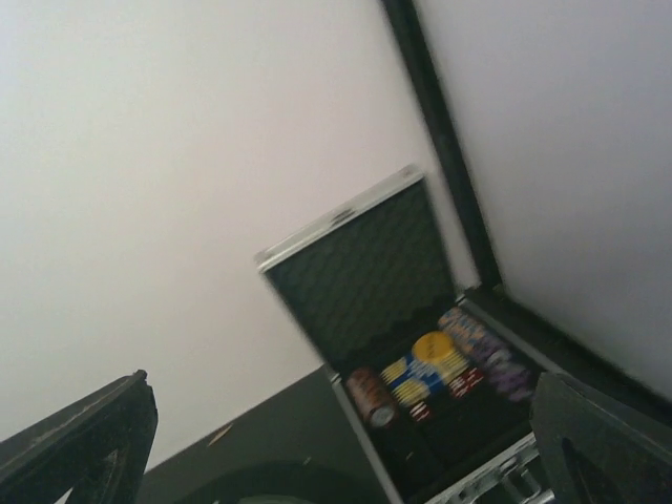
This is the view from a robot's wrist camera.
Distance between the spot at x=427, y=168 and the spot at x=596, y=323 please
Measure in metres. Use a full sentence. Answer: The spot at x=427, y=168 and the spot at x=596, y=323 sit about 0.265 m from each other.
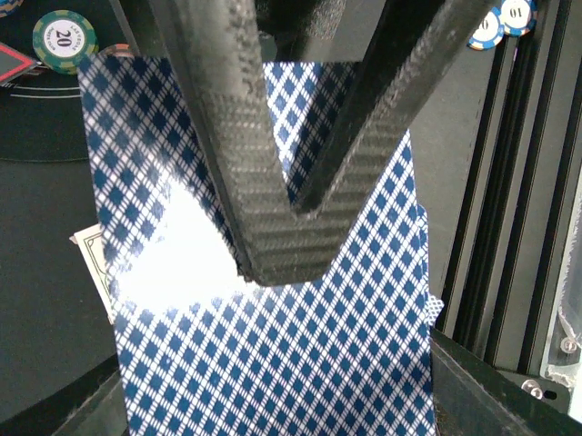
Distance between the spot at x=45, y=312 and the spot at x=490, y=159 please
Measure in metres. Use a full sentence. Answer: The spot at x=45, y=312 and the spot at x=490, y=159 sit about 0.350 m from each other.
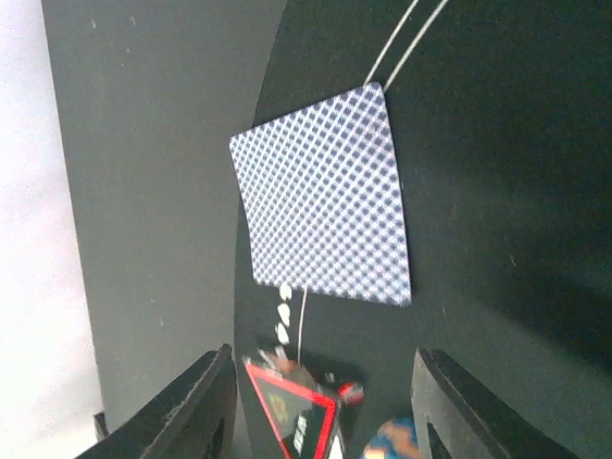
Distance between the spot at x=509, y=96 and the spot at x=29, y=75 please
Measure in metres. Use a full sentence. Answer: The spot at x=509, y=96 and the spot at x=29, y=75 sit about 0.586 m from each other.
